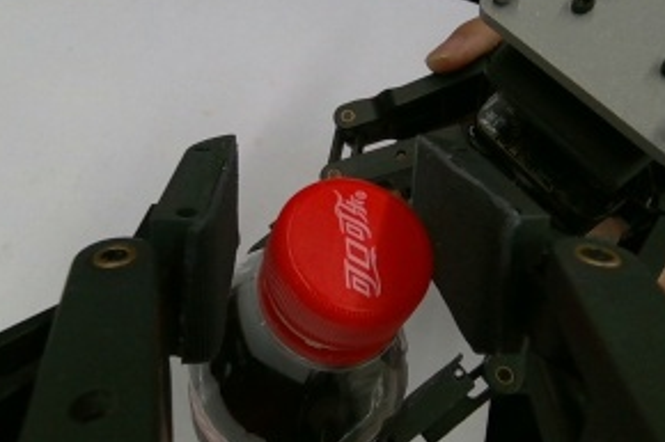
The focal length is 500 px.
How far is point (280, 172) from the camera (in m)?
0.33
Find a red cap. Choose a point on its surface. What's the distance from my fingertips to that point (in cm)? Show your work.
Where the fingertips would meet: pixel (335, 180), depth ≈ 11.2 cm
Red cap: pixel (347, 266), depth ≈ 8.6 cm
Forward = object depth − fingertip depth = 8.6 − 11.2 = -2.6 cm
Right of the fingertips ≈ 0.0 cm
Down from the fingertips ≈ 1.4 cm
Total distance = √(forward² + right² + down²) = √((-2.6)² + 0.0² + 1.4²) = 3.0 cm
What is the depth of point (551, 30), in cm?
11.4
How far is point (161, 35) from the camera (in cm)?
37.9
